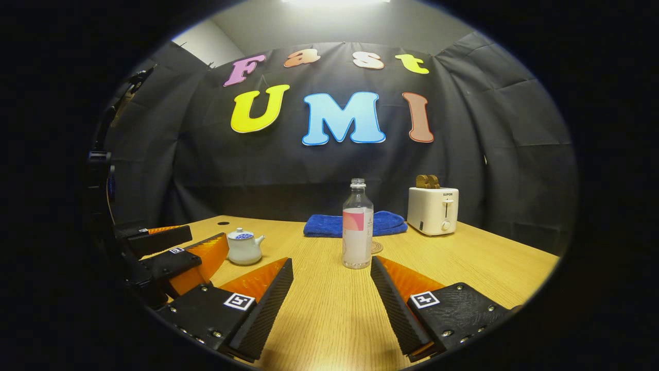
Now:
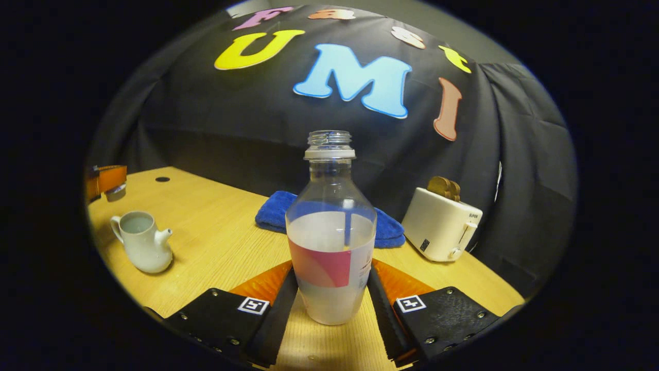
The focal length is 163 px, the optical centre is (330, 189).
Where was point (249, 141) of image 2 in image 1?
[283, 185]
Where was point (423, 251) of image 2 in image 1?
[421, 230]
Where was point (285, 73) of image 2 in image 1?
[291, 128]
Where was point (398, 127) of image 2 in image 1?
[382, 148]
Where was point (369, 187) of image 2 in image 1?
[375, 196]
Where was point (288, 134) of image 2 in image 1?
[309, 175]
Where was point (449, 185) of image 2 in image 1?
[427, 179]
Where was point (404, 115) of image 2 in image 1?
[384, 138]
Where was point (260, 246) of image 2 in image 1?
[310, 244]
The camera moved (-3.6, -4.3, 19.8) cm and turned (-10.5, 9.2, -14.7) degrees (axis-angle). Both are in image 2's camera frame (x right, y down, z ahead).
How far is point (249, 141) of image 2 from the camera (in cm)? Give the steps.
Match in image 1: (283, 185)
Lens distortion: too large to triangulate
Depth ≈ 41.9 cm
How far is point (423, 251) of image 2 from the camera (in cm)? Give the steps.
Match in image 1: (421, 230)
Lens distortion: too large to triangulate
Depth ≈ 31.4 cm
